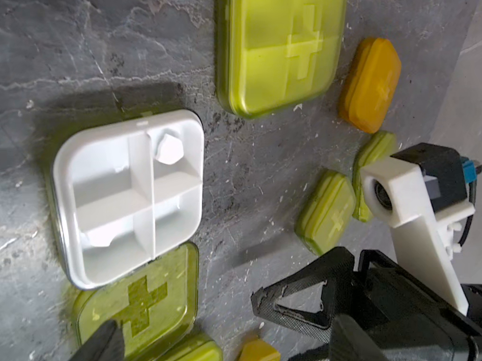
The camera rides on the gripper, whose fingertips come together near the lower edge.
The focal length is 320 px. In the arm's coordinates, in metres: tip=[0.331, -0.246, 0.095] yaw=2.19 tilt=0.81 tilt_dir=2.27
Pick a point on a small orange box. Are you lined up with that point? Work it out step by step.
Small orange box: pixel (370, 84)
Where the gripper would land, going straight down: (114, 239)
Offset right in the image ≈ 0.229 m
Offset up in the image ≈ 0.032 m
Image right, in the arm's axes = (cos(yaw), sin(yaw)) = (cos(2.19), sin(2.19)) = (-0.580, 0.814)
Image up, in the arm's axes = (-sin(yaw), cos(yaw)) = (-0.814, -0.580)
Move = offset right · image right + offset up · image up = 0.229 · (-0.580, 0.814) + 0.032 · (-0.814, -0.580) = (-0.159, 0.168) m
Target = tip + move = (0.331, -0.246) + (-0.159, 0.168) = (0.172, -0.078) m
Length of the move = √((-0.159)² + 0.168²) = 0.231 m
Lined up (within 0.02 m)? 0.231 ≥ 0.02, so no
